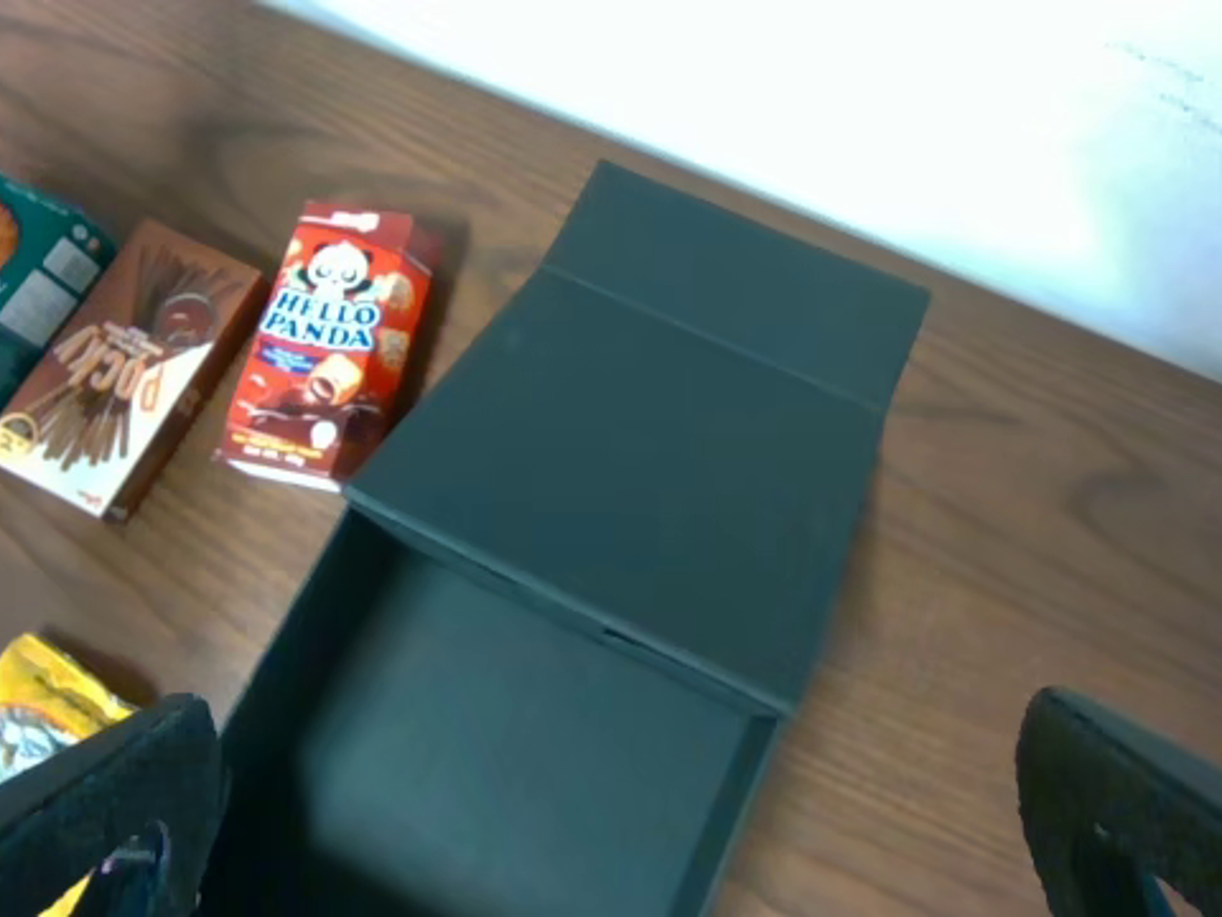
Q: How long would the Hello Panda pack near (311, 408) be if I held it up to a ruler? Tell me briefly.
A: Somewhere around 142 mm.
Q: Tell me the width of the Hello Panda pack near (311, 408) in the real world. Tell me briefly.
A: Something like 73 mm.
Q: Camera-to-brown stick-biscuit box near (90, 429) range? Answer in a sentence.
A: The brown stick-biscuit box near (90, 429) sits about 411 mm away.
